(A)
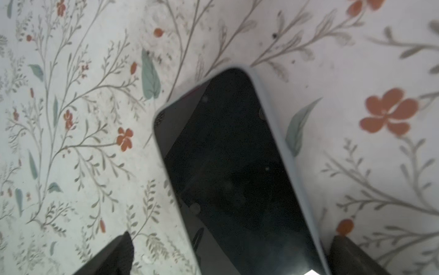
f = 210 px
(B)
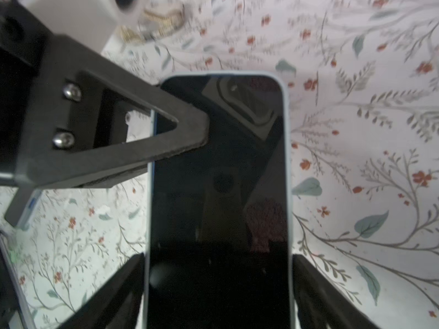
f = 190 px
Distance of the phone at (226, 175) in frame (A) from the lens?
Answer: 11.3 cm
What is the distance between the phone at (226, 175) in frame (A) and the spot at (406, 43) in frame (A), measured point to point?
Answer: 9.5 cm
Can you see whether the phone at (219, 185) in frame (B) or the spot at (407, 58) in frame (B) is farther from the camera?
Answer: the spot at (407, 58) in frame (B)
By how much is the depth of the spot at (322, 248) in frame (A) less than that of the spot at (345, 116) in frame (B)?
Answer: 11.1 cm
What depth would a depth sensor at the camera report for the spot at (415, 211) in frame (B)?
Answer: 16.4 cm
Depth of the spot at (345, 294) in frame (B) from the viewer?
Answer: 16.6 cm
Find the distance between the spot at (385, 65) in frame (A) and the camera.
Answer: 7.8 cm
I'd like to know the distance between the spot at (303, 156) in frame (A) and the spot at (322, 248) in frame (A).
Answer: 4.1 cm
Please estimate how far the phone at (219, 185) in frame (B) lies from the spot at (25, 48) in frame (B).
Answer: 9.9 cm
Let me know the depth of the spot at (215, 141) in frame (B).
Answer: 9.8 cm
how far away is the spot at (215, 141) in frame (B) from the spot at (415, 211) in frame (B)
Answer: 19.3 cm
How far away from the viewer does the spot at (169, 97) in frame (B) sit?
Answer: 9.4 cm
